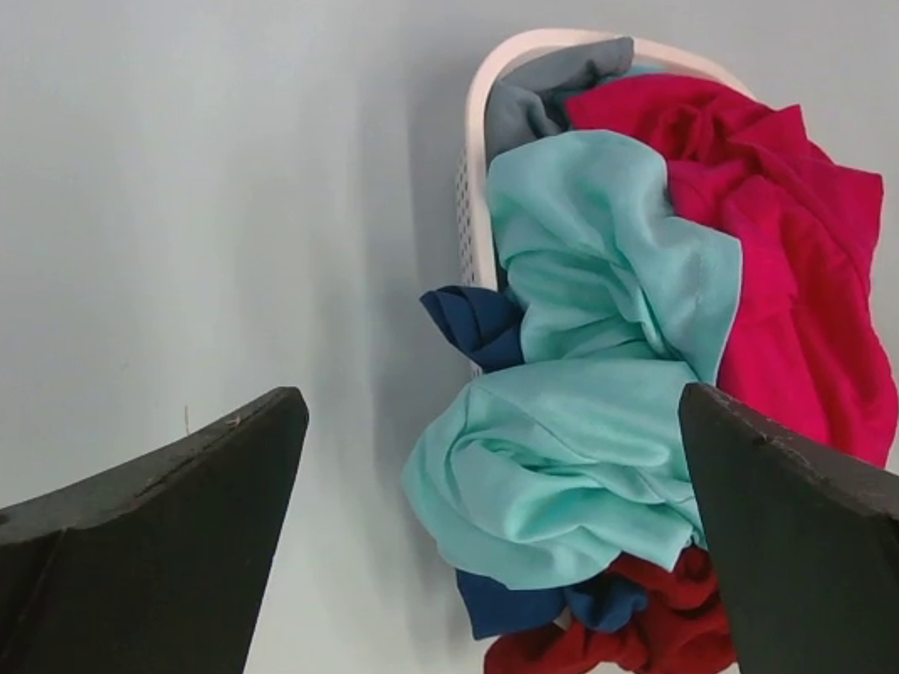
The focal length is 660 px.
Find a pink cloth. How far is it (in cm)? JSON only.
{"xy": [805, 362], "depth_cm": 30.9}
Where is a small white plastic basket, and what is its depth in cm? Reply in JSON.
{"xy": [530, 44], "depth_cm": 37.8}
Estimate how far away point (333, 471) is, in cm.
37.4
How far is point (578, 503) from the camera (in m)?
0.291
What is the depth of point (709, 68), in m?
0.443
